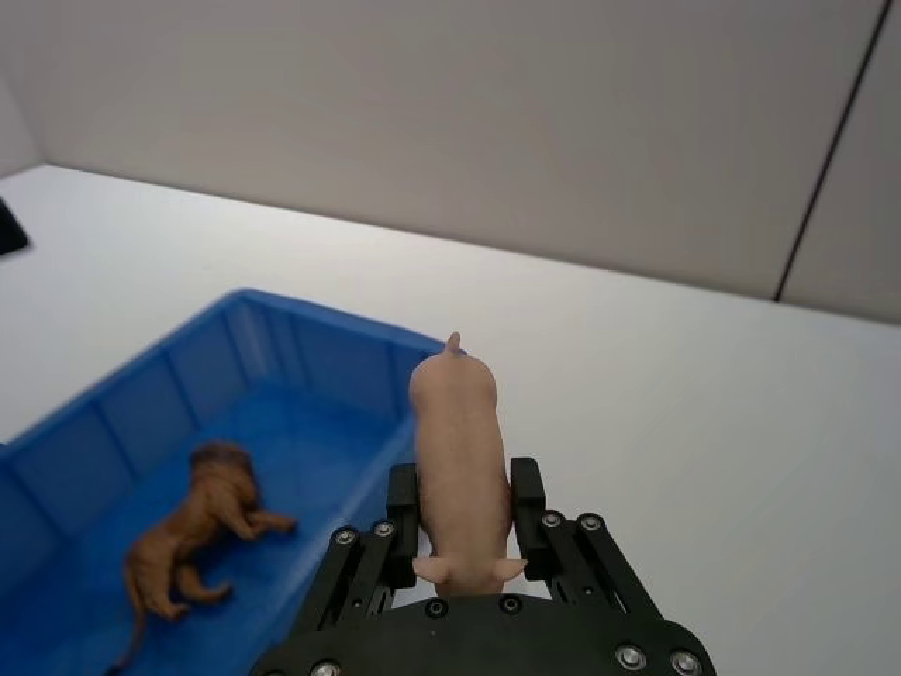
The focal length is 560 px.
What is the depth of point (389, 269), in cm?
52.4
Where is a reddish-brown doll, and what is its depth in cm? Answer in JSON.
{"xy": [190, 541], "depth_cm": 27.1}
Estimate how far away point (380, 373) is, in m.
0.344
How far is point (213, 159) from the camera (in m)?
0.644
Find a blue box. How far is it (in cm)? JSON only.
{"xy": [171, 396], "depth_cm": 33.4}
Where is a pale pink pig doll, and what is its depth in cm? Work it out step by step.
Position in the image: (458, 457)
Opposite edges: (418, 471), (504, 458)
Apparent span = sqrt((504 - 418)^2 + (471 - 458)^2) = 87 px
Real span ≈ 2.5 cm
Depth = focal length * real span / apparent span = 560 * 2.5 / 87 = 16.1 cm
